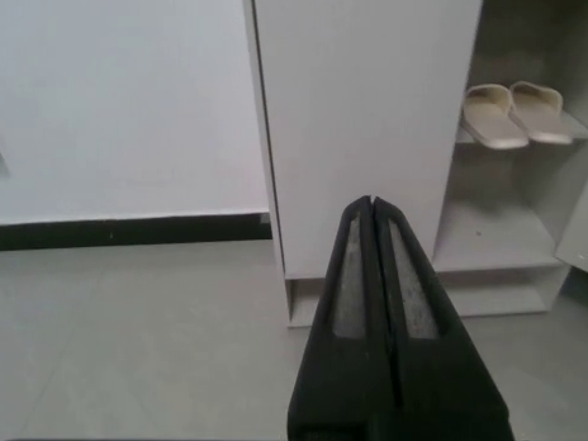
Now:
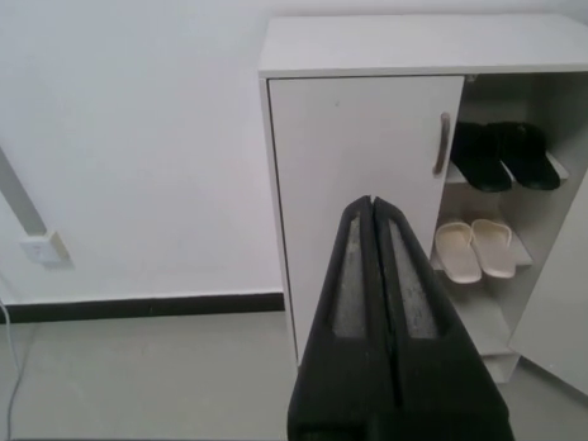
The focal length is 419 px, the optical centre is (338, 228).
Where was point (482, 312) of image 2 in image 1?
[515, 220]
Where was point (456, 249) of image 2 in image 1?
[491, 119]
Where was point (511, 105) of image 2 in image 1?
out of view
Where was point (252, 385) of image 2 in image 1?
[230, 319]
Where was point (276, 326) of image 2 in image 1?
[263, 258]
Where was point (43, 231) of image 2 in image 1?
out of view
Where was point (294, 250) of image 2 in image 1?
[273, 67]
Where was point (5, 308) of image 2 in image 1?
out of view
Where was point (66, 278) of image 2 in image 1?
[1, 190]
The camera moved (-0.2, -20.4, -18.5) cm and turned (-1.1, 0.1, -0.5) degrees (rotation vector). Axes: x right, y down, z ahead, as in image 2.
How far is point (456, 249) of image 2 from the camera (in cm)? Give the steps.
Same point in image 1: (491, 119)
Lens distortion: small
Corrected for the turn = (491, 119) rotated by (1.1, -0.1, 0.5) degrees = (492, 112)
Shift in y = 112 - 249 = -137 px
Pixels from centre = 112 - 228 = -116 px
Depth = (focal length * move down - pixels from centre * move ahead) / shift = (419 * (-20.4) - (-116) * (-18.5)) / (-137) = (-8547.6 - 2146) / (-137) = -10693.6 / (-137) = 78.1 cm
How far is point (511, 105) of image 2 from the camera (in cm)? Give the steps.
Same point in image 1: out of view, so can't triangulate
Depth by eye ~ 77.4 cm
